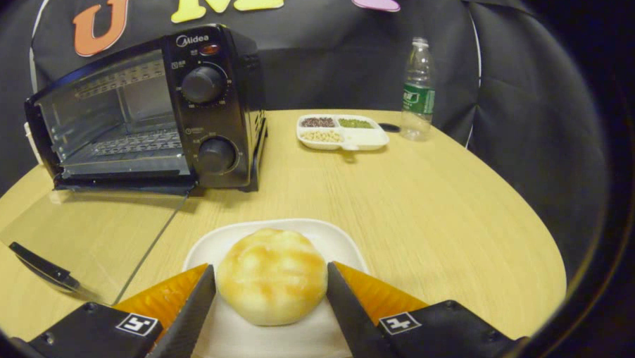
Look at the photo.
Which is further off, the surface at [282, 118] or the surface at [368, 243]?
Answer:
surface at [282, 118]
I need to know: is the surface at [189, 76] nearer the camera than the surface at [186, 247] is? (yes/no)
Answer:
yes
When you look at this photo, can you tell me which of the two, the surface at [453, 187] or the surface at [273, 258], is positioned farther away from the camera that took it?
Answer:
surface at [453, 187]
Between the surface at [273, 258] and the surface at [282, 118], what's the distance (metres)?
Answer:
0.452
Depth of the surface at [220, 322] from the viewer (metres)?
Answer:
0.116
